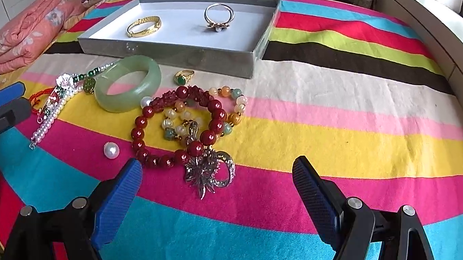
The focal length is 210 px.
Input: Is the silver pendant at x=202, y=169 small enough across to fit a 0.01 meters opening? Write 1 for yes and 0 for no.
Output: 0
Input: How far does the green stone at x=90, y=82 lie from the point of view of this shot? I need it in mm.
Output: 227 millimeters
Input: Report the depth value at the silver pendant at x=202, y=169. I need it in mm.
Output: 139 millimeters
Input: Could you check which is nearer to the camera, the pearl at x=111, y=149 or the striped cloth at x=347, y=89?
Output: the pearl
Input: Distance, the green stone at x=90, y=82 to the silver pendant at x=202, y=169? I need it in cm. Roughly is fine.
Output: 19 centimeters
